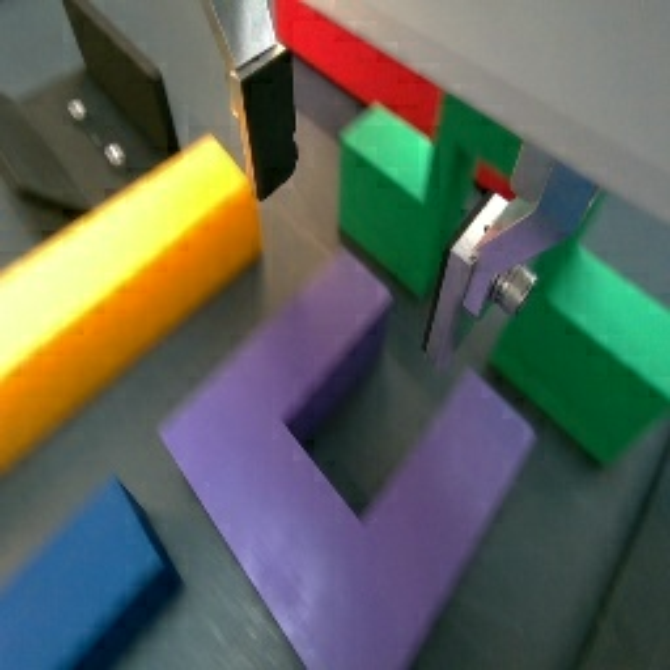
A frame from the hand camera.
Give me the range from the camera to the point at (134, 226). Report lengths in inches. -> 7.3 inches
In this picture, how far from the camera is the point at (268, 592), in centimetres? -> 12.7 centimetres
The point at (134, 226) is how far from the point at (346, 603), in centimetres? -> 14.9 centimetres
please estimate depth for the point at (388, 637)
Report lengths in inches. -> 4.8 inches
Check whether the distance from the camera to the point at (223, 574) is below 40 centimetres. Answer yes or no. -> Yes
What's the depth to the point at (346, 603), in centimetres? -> 12.7 centimetres
